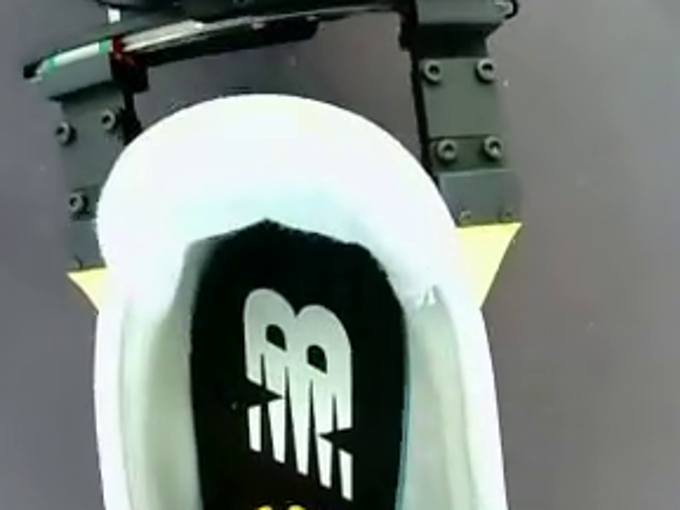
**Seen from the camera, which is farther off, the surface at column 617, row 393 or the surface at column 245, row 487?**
The surface at column 617, row 393.

